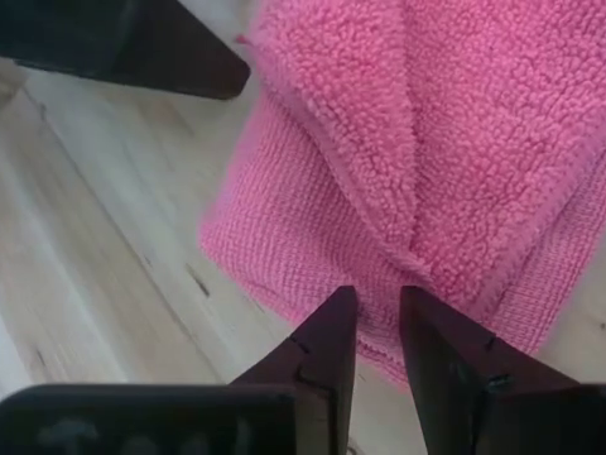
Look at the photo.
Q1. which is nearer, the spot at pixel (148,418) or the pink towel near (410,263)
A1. The spot at pixel (148,418)

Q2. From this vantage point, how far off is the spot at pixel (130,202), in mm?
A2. About 182 millimeters

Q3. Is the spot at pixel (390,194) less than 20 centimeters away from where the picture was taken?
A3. Yes

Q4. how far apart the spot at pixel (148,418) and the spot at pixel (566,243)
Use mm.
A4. About 112 millimeters

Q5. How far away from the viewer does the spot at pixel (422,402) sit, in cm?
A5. About 8.3 centimeters

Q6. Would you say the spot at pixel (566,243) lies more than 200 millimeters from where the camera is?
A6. No

